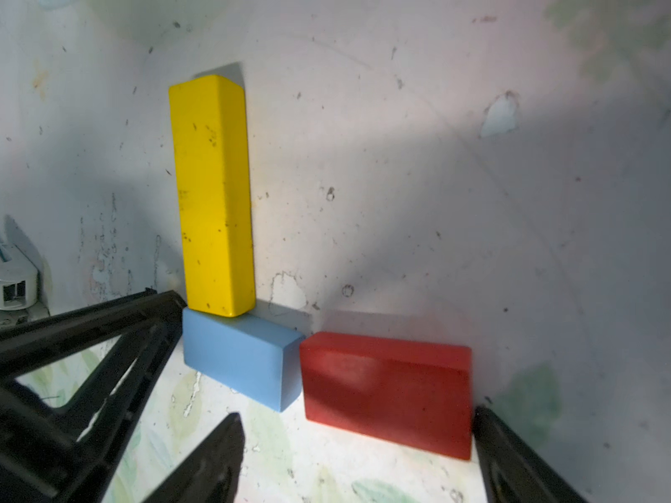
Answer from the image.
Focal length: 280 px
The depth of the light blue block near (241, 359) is 12 cm.
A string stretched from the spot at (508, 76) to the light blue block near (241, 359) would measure 13 cm.
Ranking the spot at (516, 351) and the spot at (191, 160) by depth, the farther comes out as the spot at (191, 160).
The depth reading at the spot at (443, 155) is 9 cm.
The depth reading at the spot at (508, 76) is 8 cm.
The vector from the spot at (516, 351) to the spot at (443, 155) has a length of 6 cm.
